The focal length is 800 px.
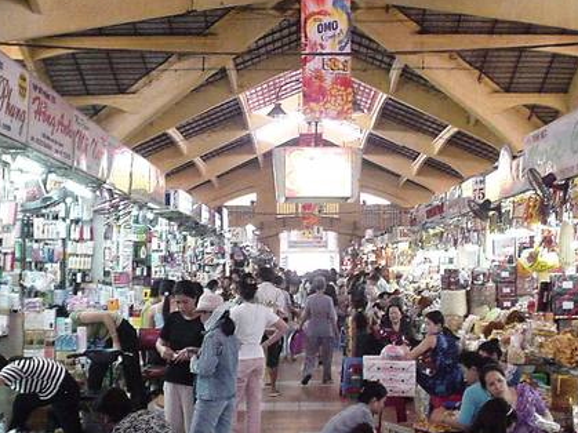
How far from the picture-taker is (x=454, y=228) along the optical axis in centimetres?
1573

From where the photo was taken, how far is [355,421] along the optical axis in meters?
6.05

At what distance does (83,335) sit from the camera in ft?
25.6

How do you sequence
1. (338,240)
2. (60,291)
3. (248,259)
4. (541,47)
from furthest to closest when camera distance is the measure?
1. (338,240)
2. (248,259)
3. (541,47)
4. (60,291)

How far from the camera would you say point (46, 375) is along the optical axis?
578 centimetres

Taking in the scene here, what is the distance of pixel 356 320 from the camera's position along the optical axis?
1048 cm

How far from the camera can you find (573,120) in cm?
792

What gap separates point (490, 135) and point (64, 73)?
1028 cm

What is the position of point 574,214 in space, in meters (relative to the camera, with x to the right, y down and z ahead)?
(2.88, -0.02, 7.95)

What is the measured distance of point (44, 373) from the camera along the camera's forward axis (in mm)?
5781

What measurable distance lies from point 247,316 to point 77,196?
441 centimetres

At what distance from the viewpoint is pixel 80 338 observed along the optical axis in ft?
25.3

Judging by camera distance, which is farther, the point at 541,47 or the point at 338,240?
the point at 338,240

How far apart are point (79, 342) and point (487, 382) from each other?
13.8ft

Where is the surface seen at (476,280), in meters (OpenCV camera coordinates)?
(2.57, 0.88, 10.80)

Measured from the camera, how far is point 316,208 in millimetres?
38988

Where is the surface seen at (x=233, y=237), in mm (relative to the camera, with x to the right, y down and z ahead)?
(-1964, 770, 28585)

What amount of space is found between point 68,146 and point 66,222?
7.64 ft

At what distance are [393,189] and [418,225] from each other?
16.6 metres

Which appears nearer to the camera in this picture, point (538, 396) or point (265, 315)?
point (538, 396)

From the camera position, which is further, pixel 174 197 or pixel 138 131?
pixel 138 131

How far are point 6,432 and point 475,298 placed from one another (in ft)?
20.9

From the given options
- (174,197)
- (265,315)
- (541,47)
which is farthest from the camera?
(174,197)
